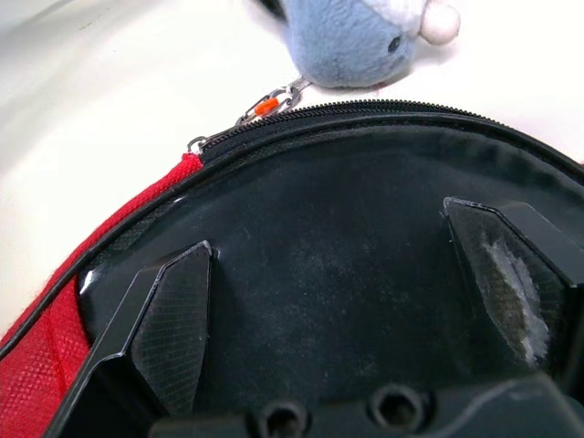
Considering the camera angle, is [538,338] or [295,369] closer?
[538,338]

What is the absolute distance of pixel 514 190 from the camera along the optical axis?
0.107 metres

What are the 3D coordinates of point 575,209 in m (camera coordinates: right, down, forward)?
(0.082, -0.003, 0.101)

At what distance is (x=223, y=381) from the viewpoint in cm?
9.3

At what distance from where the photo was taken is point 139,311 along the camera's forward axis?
2.64 inches

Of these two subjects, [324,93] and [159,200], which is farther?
[324,93]

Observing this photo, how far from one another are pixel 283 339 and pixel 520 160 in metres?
0.089

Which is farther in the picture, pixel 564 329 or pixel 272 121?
pixel 272 121

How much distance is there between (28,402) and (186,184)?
67 millimetres

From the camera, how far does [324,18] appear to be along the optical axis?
129 mm

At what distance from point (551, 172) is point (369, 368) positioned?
0.264 feet

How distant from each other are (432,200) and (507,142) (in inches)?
1.19

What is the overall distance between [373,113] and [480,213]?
0.047 meters

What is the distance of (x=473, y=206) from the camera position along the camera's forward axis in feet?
0.293

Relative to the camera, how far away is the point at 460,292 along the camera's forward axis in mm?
94

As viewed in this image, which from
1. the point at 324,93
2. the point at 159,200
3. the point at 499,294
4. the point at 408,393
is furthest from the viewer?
the point at 324,93

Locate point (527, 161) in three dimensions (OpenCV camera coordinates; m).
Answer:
(0.073, -0.017, 0.109)

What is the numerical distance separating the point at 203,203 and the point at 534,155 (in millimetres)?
102

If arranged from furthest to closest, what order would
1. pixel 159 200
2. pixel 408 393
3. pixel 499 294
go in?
pixel 159 200 → pixel 499 294 → pixel 408 393

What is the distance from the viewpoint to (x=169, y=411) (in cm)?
6.8

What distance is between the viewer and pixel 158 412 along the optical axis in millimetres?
67

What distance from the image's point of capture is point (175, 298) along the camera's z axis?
80mm

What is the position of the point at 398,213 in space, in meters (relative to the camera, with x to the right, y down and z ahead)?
(0.032, -0.002, 0.104)
